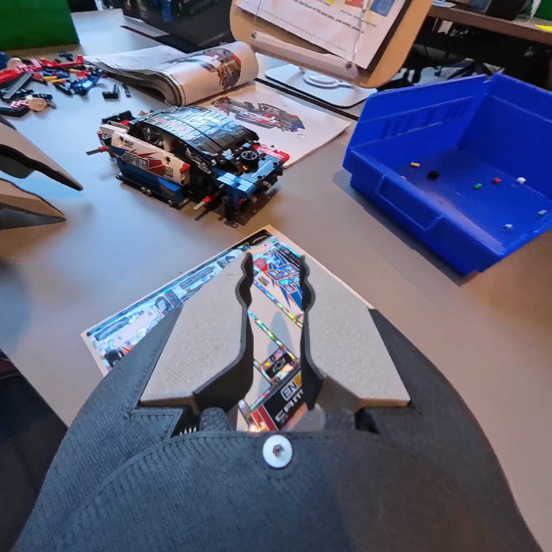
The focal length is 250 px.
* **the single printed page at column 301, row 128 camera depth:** 43.1 centimeters.
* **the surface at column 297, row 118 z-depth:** 45.1 centimeters.
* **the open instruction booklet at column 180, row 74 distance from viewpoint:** 40.1 centimeters.
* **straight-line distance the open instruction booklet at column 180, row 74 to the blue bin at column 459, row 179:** 46.8 centimeters.
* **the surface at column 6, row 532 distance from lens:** 18.4 centimeters.
